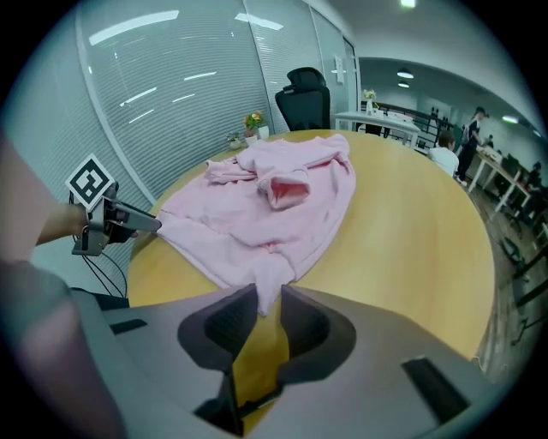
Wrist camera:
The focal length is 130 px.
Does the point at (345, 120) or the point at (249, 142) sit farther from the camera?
the point at (345, 120)
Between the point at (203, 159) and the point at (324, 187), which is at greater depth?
the point at (203, 159)
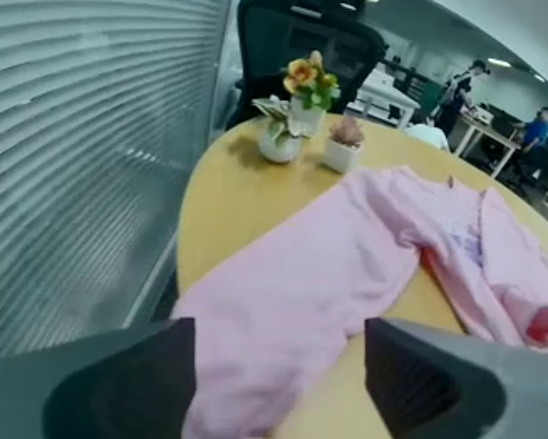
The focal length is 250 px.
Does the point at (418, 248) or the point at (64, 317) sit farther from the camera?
the point at (64, 317)
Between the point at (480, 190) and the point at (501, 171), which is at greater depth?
the point at (501, 171)
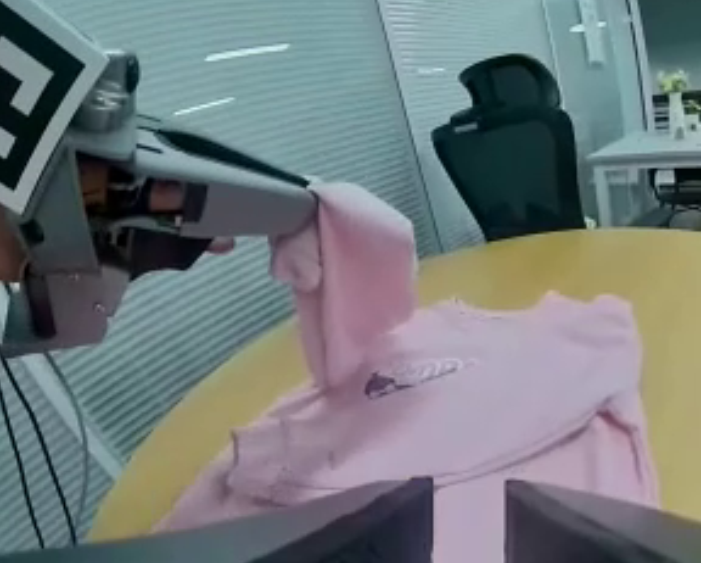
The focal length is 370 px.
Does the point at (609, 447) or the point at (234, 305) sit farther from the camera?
the point at (234, 305)
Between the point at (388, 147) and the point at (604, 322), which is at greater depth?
the point at (388, 147)
